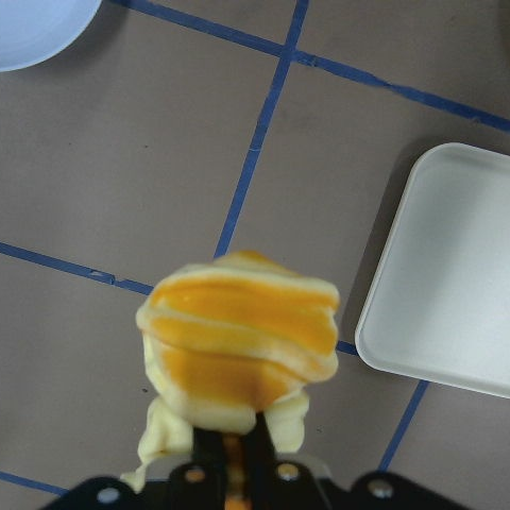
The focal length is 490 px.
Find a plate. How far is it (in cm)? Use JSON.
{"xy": [444, 319], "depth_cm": 47.4}
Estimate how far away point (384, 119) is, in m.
0.431
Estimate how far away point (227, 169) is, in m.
0.442
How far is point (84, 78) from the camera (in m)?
0.424
